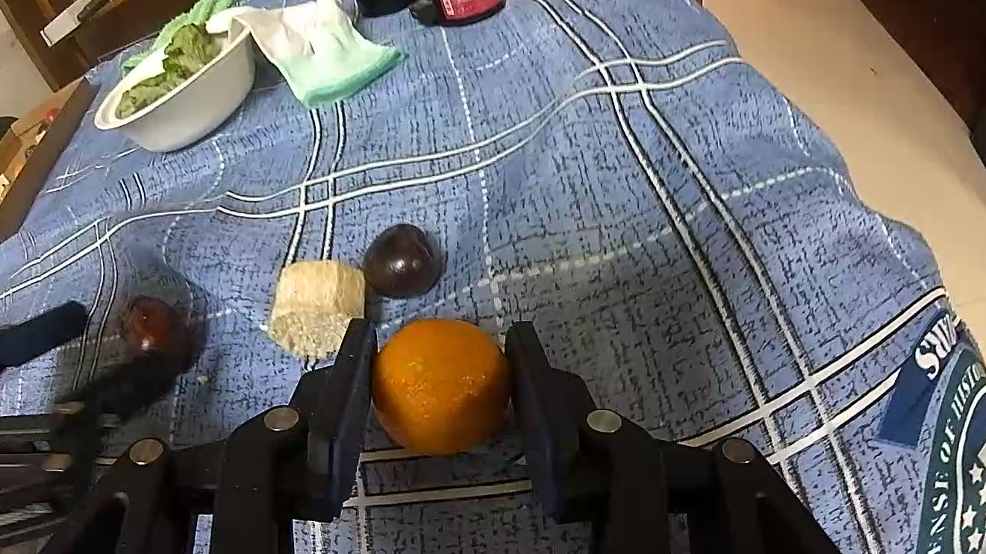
Question: Flicking between left and right images of a stereo camera here, which would appear to jump more: the orange at x=441, y=384 or the pale block at x=316, y=305?
Answer: The orange.

Question: Turn the image a quarter turn counterclockwise. Which of the dark round fruit at x=402, y=259 or the orange at x=441, y=384 would then be further right?
Answer: The orange.

